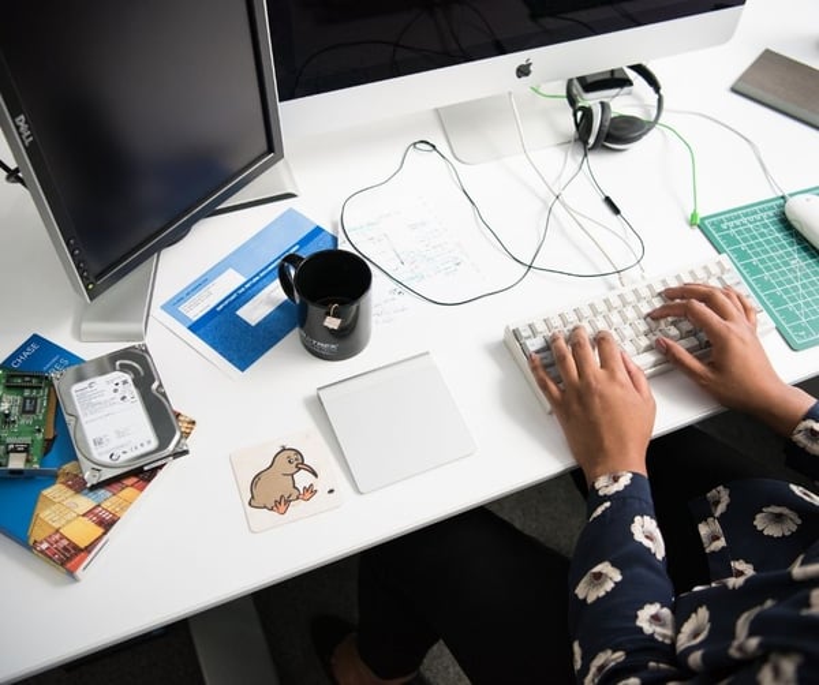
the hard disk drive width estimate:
9.8 centimetres
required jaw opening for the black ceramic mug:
7.9 centimetres
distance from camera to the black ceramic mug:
108.4 centimetres
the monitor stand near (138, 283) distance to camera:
111.4 centimetres
